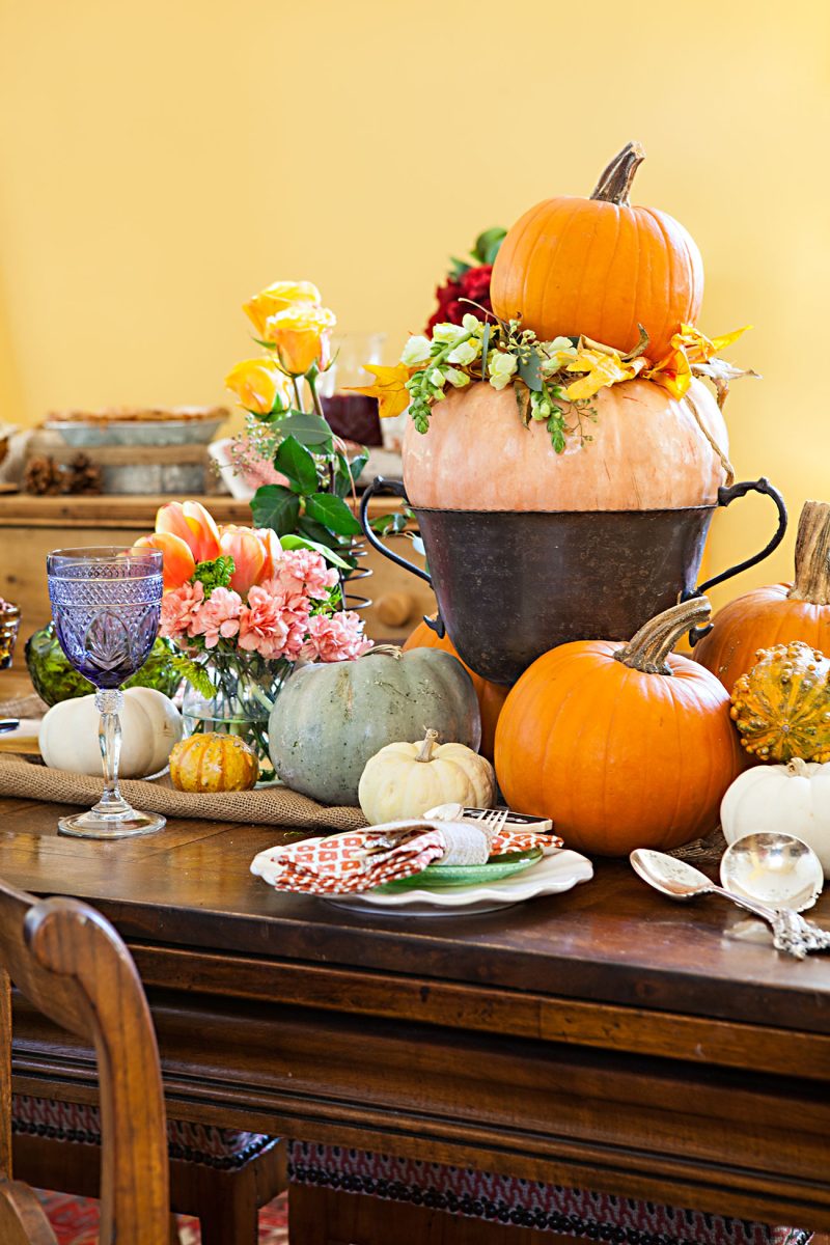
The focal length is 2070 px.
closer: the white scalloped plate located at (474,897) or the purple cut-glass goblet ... the white scalloped plate
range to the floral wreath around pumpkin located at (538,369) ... 1.50 m
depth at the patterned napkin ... 1.31 m
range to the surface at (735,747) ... 1.46 m
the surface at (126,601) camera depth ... 1.51 m
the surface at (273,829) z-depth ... 1.51 m
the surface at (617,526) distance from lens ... 1.52 m
